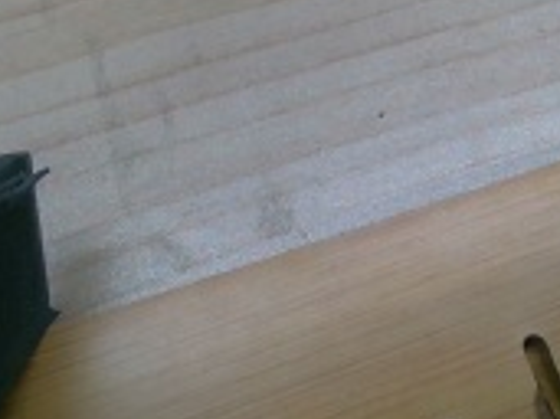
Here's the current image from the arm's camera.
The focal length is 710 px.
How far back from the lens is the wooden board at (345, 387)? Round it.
9 centimetres
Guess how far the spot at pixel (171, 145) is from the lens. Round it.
11 centimetres
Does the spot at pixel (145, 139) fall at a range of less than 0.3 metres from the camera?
Yes
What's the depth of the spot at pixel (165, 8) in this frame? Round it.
12 centimetres
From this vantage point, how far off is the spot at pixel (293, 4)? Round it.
12 centimetres
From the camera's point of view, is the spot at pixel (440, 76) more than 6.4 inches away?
No
